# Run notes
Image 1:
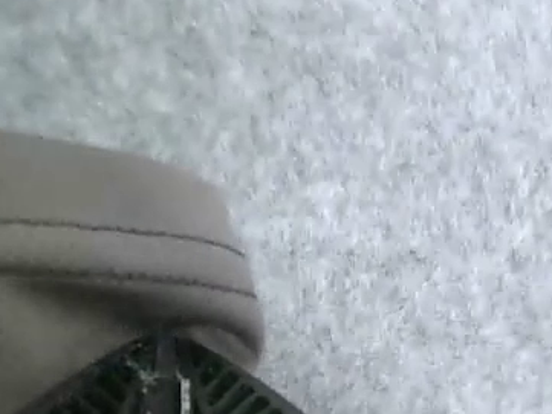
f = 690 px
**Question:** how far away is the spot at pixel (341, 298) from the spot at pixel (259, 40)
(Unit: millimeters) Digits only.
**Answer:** 63

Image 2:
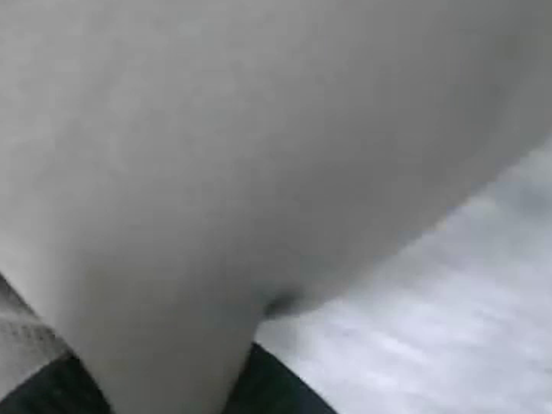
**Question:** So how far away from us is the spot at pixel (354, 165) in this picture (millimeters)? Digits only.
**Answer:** 107

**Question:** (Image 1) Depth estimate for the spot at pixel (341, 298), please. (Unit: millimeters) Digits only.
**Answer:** 160

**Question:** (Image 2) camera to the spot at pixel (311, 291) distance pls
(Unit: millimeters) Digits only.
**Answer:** 121

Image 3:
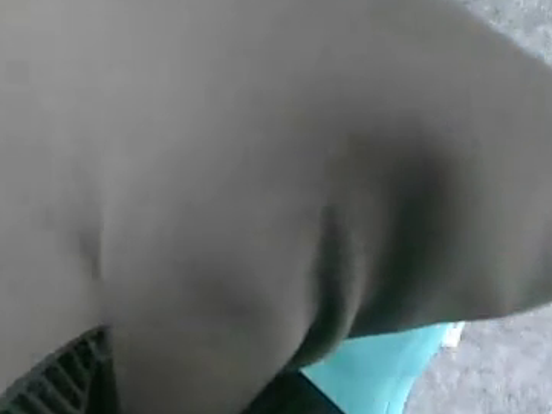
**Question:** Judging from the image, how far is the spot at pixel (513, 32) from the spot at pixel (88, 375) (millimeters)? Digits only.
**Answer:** 221

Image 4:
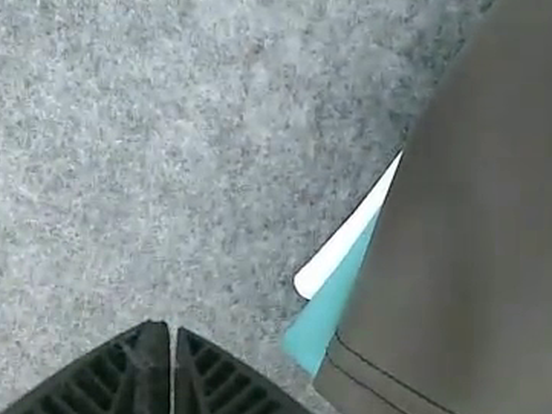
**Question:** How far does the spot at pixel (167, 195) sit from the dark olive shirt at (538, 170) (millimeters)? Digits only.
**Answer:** 118

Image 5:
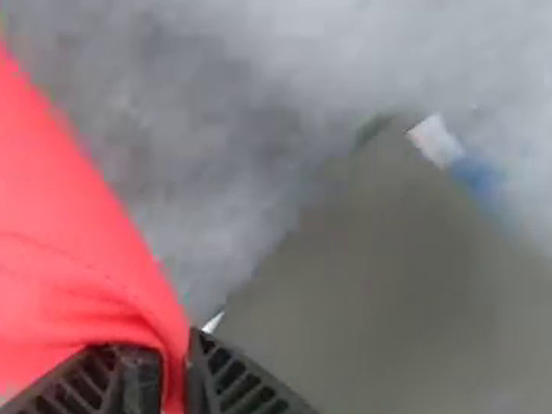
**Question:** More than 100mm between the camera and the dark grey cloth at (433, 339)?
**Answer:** Yes.

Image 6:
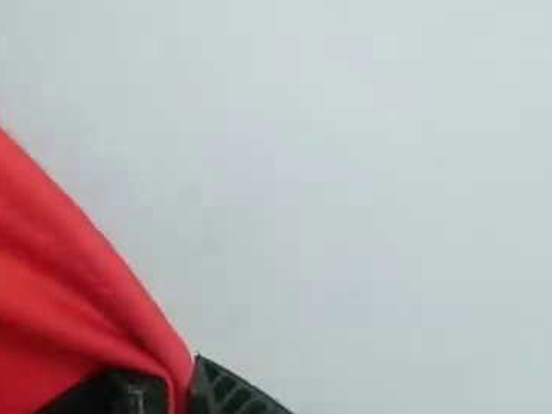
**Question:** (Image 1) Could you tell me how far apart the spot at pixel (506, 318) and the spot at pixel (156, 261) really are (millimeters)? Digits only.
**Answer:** 104

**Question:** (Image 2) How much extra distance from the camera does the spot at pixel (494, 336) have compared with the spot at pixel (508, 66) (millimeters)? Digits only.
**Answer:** 33

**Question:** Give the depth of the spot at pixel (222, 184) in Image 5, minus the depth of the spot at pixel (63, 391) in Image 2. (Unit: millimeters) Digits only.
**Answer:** 185

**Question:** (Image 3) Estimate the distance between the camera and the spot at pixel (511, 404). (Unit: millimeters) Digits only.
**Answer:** 290

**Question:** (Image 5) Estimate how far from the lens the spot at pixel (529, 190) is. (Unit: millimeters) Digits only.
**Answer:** 342

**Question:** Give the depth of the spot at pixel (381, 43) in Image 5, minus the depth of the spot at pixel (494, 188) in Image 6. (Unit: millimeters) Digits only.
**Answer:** 62

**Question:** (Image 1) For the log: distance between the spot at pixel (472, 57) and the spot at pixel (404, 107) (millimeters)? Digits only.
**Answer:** 33

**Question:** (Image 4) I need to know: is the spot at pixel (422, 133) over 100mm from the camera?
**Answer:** Yes.

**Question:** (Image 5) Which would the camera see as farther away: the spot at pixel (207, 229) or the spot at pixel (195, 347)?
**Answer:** spot at pixel (207, 229)

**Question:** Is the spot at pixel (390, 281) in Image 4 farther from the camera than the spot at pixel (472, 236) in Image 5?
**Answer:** No.

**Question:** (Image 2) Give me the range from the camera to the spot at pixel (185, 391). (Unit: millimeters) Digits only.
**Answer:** 119

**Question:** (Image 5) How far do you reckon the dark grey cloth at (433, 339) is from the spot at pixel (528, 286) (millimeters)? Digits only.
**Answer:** 40

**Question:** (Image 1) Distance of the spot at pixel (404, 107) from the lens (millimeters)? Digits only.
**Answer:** 182

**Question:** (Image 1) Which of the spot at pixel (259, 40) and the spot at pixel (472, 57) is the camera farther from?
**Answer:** spot at pixel (472, 57)

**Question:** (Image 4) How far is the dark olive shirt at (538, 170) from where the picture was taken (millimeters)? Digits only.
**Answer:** 184

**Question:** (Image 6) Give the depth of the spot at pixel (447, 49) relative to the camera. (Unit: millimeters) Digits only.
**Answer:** 241

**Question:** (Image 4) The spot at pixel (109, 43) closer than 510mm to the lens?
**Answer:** Yes.

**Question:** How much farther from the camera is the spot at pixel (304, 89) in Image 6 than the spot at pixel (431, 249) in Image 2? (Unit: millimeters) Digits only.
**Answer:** 113

